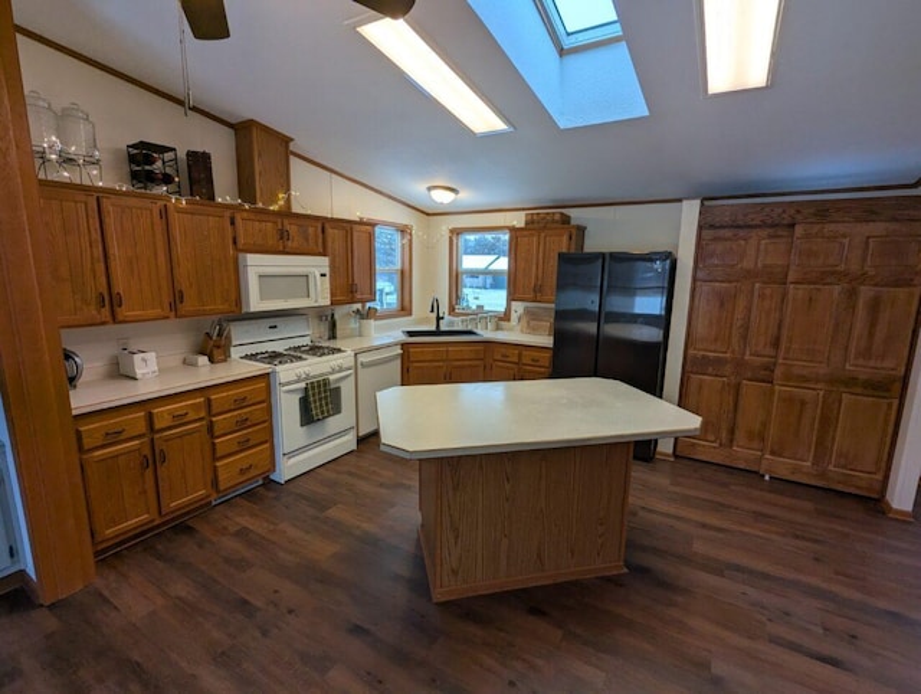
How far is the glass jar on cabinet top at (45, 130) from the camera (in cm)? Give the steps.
Endpoints: (38, 92), (47, 159)
Physical size ≈ 36.8 cm
Size in the image = √((47 - 38)² + (159 - 92)²) = 68 px
Focal length ≈ 410 px
Depth = focal length · physical size / size in the image = 410 · 36.8 / 68 = 221.9 cm
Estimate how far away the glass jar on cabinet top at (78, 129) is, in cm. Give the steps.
Endpoints: (72, 103), (80, 159)
Physical size ≈ 32.0 cm
Size in the image = √((80 - 72)² + (159 - 103)²) = 57 px
Depth = focal length · physical size / size in the image = 410 · 32.0 / 57 = 230.2 cm
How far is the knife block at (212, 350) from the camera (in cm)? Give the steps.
Endpoints: (211, 335), (211, 363)
Physical size ≈ 21.0 cm
Size in the image = 363 - 335 = 28 px
Depth = focal length · physical size / size in the image = 410 · 21.0 / 28 = 307.5 cm
